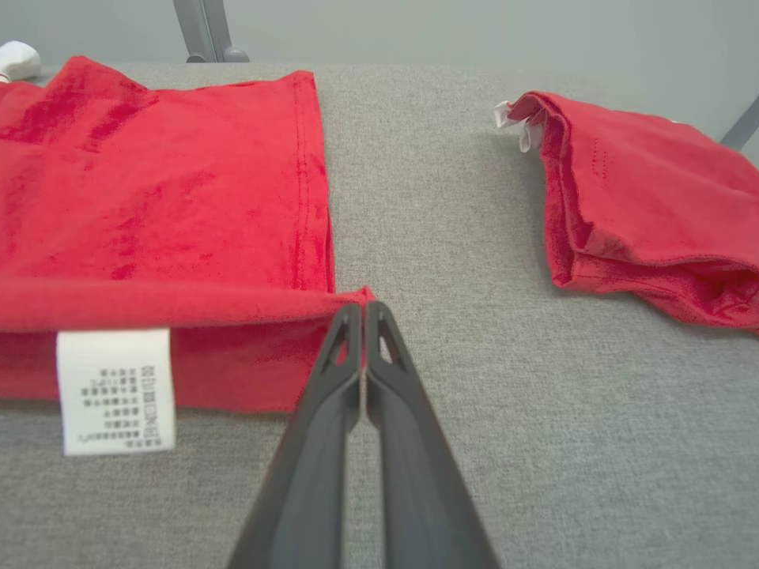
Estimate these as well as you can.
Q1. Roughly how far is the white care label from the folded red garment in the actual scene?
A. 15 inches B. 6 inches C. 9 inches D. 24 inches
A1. C

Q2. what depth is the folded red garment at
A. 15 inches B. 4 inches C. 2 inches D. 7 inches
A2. D

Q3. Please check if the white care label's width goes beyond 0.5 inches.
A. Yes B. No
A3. A

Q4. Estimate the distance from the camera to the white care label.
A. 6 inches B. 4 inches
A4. B

